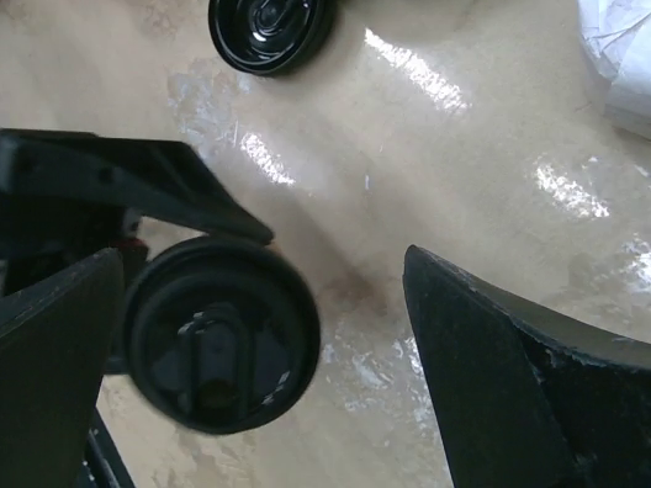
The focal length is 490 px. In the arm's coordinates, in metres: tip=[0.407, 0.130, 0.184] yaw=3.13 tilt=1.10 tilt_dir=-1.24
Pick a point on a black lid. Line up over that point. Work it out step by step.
Black lid: at (222, 330)
Spot straight below the gripper: (418, 257)
Gap right in the picture ~ -0.042 m
Gap up in the picture ~ -0.030 m
Picture right, in the arm's axes = (cos(yaw), sin(yaw)) = (cos(3.13), sin(3.13)) = (-1.000, 0.012)
Picture up, in the arm's axes = (-sin(yaw), cos(yaw)) = (-0.012, -1.000)
Move = gap right * picture right + gap up * picture up = -0.042 * (-1.000, 0.012) + (-0.030) * (-0.012, -1.000) = (0.042, 0.029) m
Target = tip + move = (0.407, 0.130) + (0.042, 0.029) = (0.449, 0.159) m
Distance to move = sqrt(0.042**2 + 0.029**2) = 0.051 m
Already lined up (within 0.02 m)? 0.051 >= 0.02, so no
